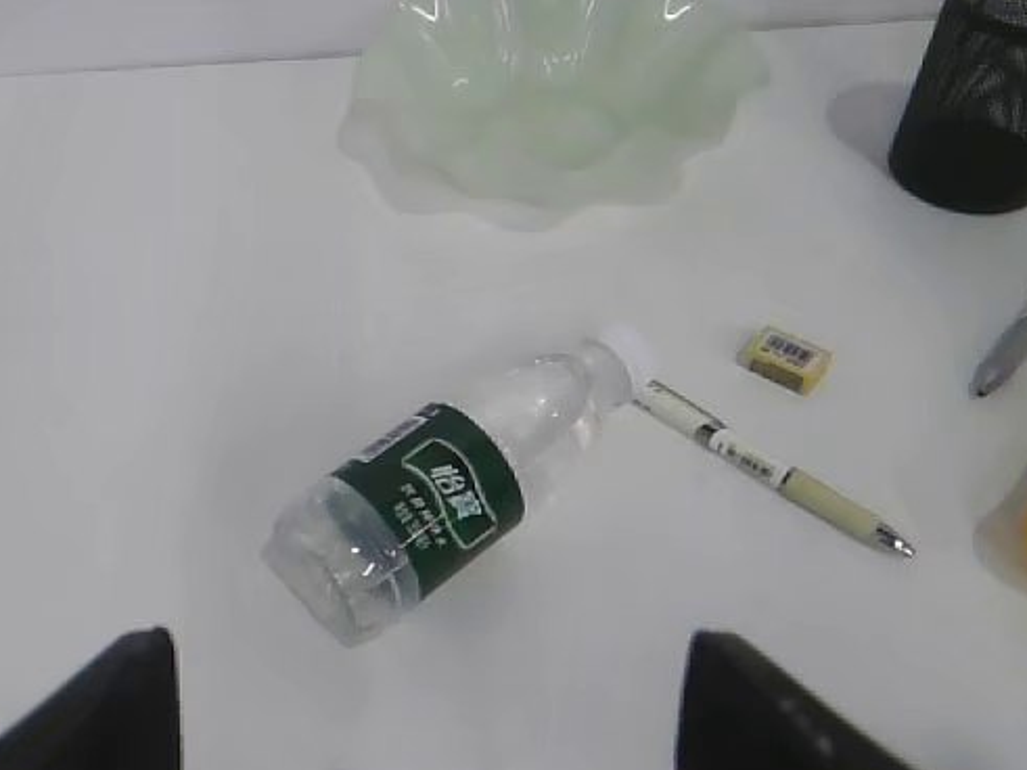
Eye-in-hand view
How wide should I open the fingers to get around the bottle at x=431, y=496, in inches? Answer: Roughly 2.3 inches.
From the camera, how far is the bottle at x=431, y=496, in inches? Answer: Roughly 14.5 inches.
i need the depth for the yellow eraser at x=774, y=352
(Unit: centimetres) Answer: Roughly 46.4 centimetres.
